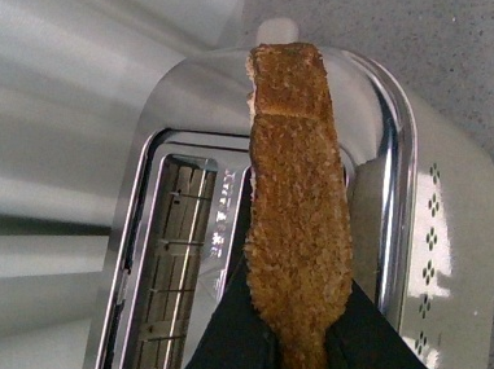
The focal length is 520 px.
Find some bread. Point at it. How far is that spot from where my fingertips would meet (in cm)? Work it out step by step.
Where the fingertips would meet: at (266, 240), depth ≈ 10.0 cm
Bread: at (298, 242), depth ≈ 7.8 cm
Forward = object depth − fingertip depth = 7.8 − 10.0 = -2.2 cm
Right of the fingertips ≈ 0.3 cm
Down from the fingertips ≈ -0.5 cm
Straight-line distance = √(forward² + right² + down²) = √((-2.2)² + 0.3² + (-0.5)²) = 2.3 cm
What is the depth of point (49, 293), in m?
0.371
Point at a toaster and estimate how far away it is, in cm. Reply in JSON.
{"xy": [423, 187], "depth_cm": 20.0}
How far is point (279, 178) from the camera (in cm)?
8.3
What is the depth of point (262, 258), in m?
0.077
